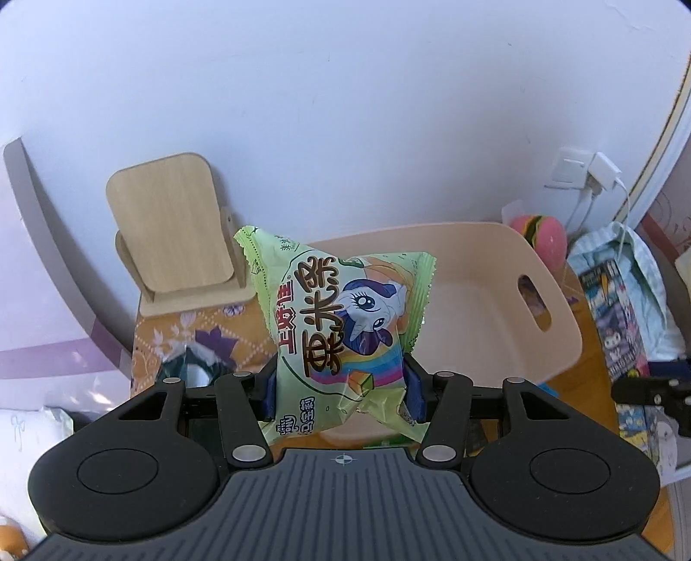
Q1. What's the range from the camera to the snack bag seen at (x=340, y=319), in inches? Reply in plain English.
A1. I'd estimate 4.5 in.

Q2. Figure out whether pixel (x=445, y=425) or pixel (x=551, y=487) is nearer the camera. Reply in plain English.
A2. The closer one is pixel (x=551, y=487).

Q3. Using depth, how far is pixel (x=459, y=497) from the snack bag seen at (x=340, y=319), in inches? Reply in plain English.
A3. Just about 3.0 in.

Q4. For this image, determine the depth of pixel (x=311, y=458). In inches, please. Reply in plain English.
A4. It's about 2.4 in away.

Q5. how far away is pixel (x=229, y=397) from pixel (x=273, y=479)
In inches, please. Reply in plain English.
A5. Best guess: 1.5 in.

Q6. Need to know how much deeper pixel (x=229, y=397) is than pixel (x=459, y=497). In inches, please. Reply in plain English.
A6. Pixel (x=229, y=397) is 1.5 in farther back.

Q7. Range to pixel (x=502, y=501), in inches? Reply in plain English.
A7. That's 1.7 in.

